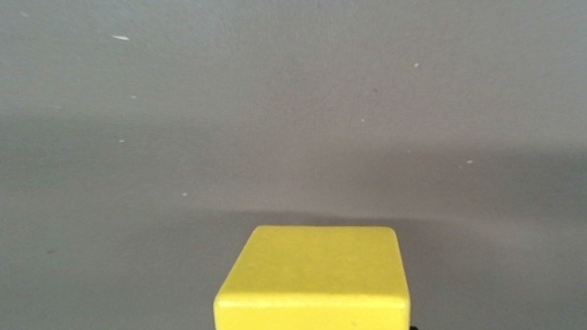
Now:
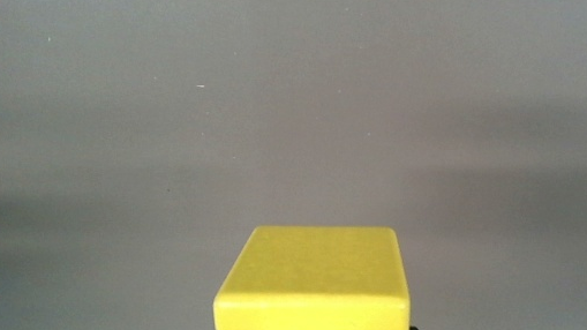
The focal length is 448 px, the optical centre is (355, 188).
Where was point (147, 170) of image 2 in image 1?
[8, 207]
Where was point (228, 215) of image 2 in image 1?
[168, 307]
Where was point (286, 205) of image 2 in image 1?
hidden
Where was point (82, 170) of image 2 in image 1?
out of view
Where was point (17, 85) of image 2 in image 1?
out of view
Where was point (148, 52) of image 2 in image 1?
out of view
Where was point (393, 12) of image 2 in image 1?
out of view
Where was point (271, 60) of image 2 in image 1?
out of view
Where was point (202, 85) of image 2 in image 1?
[126, 38]
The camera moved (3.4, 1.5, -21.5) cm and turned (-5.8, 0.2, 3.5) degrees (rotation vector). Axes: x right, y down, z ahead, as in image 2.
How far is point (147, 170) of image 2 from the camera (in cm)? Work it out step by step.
In image 1: (8, 207)
Lens distortion: small
With the camera's turn undone = (8, 207) rotated by (5.8, -0.2, -3.5) degrees = (6, 183)
Disparity in x = 6 - 147 = -141 px
Pixels from centre = 6 - 355 = -349 px
Depth = (focal length × move right - pixels from centre × move ahead) / disparity = (448 × 3.4 - (-349) × (-21.5)) / (-141) = (1523.2 - 7503.5) / (-141) = -5980.3 / (-141) = 42.4 cm
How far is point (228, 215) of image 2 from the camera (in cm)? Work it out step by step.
In image 1: (168, 307)
Lens distortion: small
With the camera's turn undone = (168, 307) rotated by (5.8, -0.2, -3.5) degrees = (176, 271)
Disparity in y = 271 - 215 = 56 px
Pixels from centre = 271 - 188 = 83 px
Depth = (focal length × move down - pixels from centre × move ahead) / disparity = (448 × 1.5 - 83 × (-21.5)) / 56 = (672 - (-1784.5)) / 56 = 2456.5 / 56 = 43.9 cm
